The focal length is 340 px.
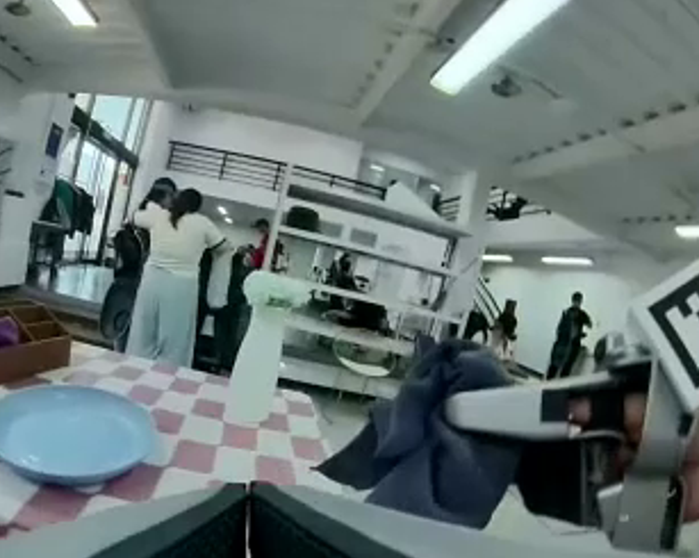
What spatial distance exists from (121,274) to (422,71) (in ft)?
9.306

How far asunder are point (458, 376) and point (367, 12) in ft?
8.715

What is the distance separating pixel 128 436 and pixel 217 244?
6.295 feet

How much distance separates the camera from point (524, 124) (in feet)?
10.285

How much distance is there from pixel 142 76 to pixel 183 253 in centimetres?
241.1

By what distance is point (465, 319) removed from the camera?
3.405m

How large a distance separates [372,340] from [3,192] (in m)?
3.851

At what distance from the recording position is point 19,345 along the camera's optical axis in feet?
1.405

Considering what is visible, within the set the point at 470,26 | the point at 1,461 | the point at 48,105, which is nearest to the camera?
the point at 1,461

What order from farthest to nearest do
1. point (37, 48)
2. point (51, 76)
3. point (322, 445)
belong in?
point (51, 76) > point (37, 48) > point (322, 445)

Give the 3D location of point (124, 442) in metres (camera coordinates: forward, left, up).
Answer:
(0.392, 0.318, -0.240)

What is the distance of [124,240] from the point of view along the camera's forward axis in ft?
6.918

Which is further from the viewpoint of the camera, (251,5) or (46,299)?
(46,299)

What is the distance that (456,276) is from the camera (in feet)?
11.547

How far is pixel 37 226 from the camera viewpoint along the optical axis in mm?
3170

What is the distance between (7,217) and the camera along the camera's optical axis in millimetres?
2388

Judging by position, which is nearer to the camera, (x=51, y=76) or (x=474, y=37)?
(x=474, y=37)

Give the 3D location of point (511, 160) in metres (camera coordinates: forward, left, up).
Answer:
(3.961, -1.884, 1.352)

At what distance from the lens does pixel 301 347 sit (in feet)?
12.948

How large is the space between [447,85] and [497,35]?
0.620 meters

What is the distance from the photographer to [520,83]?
2.203m

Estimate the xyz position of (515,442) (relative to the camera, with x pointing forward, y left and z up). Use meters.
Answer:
(0.196, -0.104, -0.095)

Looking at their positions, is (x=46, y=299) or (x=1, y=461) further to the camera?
(x=46, y=299)
